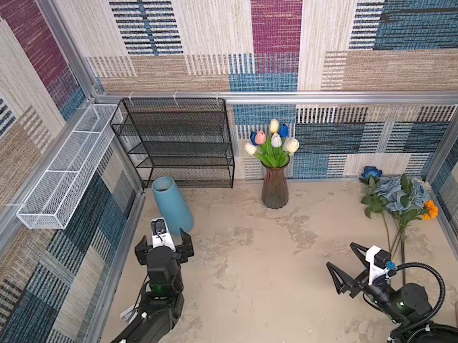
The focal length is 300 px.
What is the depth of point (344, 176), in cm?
129.0
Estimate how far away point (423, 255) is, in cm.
102.2
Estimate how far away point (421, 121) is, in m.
1.090
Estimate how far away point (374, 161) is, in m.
1.245
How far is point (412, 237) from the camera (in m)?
1.067
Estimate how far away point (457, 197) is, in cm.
110.7
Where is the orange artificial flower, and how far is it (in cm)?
(432, 211), 109.8 cm
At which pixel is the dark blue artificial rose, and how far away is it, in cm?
(369, 171), 121.0 cm
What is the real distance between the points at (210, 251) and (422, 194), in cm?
74.9
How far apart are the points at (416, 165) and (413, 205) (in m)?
0.287
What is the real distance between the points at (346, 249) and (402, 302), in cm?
40.8
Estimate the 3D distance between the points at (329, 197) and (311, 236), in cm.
21.5
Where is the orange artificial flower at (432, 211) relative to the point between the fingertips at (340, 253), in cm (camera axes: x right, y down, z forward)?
40.7, -10.7, 31.5
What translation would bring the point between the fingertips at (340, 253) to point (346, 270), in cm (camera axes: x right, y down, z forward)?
0.0, 3.3, -6.4
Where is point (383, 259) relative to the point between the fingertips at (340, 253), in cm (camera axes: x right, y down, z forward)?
6.6, -0.6, -12.8
